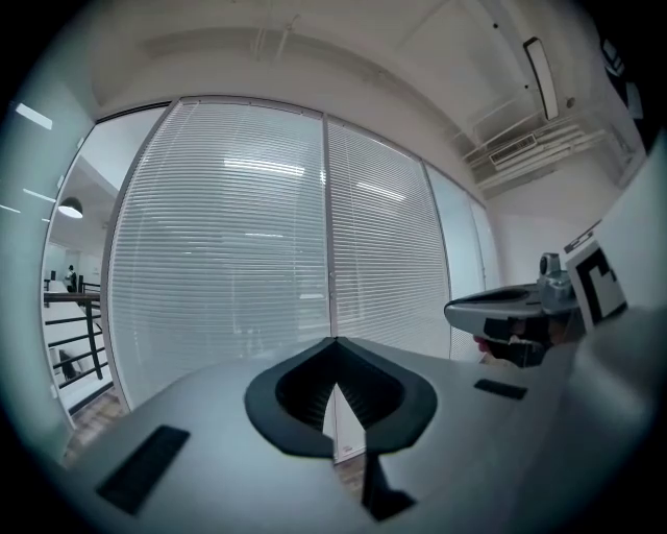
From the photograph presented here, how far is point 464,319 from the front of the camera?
0.392 ft

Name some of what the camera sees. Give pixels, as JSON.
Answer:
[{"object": "mullion", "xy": [327, 241]}]
